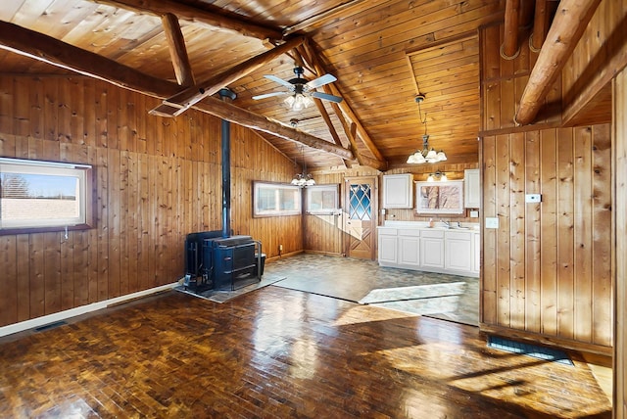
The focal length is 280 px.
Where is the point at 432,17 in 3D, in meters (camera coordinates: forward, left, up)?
(3.61, -1.52, 2.45)

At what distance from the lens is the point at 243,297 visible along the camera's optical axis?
455 cm

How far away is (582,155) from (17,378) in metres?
5.66

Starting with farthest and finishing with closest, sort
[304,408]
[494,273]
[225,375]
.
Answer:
[494,273] → [225,375] → [304,408]

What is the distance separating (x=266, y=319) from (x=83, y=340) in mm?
2014

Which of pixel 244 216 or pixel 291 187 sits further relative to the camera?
pixel 291 187

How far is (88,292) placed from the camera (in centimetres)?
398

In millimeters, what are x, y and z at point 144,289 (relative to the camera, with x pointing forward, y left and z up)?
(4641, 2771, -1309)

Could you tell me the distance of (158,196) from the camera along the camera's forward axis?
4.82 meters

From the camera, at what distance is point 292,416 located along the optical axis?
2.00 m

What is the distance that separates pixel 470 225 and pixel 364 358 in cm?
478

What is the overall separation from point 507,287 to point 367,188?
4.82 m

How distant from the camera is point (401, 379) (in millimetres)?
2416

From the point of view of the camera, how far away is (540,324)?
3039 mm

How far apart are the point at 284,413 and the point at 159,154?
174 inches

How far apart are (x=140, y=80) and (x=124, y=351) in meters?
2.67

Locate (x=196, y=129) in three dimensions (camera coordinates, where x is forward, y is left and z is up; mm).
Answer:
(5438, 2249, 1534)

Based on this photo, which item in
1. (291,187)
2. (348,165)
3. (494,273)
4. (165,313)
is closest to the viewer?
(494,273)

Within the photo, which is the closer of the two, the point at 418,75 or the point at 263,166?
the point at 418,75

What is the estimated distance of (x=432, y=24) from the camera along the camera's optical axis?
3.71 meters

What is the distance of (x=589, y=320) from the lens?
112 inches

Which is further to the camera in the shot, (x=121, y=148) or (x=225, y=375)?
(x=121, y=148)

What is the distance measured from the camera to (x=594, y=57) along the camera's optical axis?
2074 millimetres
